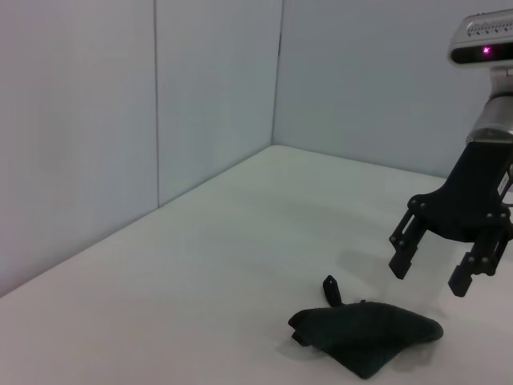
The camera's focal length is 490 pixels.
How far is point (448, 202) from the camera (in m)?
0.44
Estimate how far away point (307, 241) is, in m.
0.65
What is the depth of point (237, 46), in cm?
78.9
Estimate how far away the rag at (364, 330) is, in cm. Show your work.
Real span ≈ 7.0 cm
Opposite edges: (348, 369), (376, 302)
Span in pixels = √((376 − 348)² + (369 − 302)²) = 73 px
Distance = focal length × real span ÷ span in pixels = 490 × 7.0 ÷ 73 = 47.0 cm
